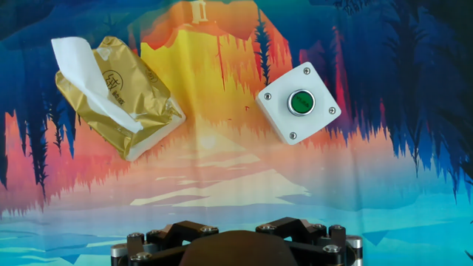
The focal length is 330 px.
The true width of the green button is 0.028 meters.
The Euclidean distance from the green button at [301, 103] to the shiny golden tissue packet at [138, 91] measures 0.185 meters.
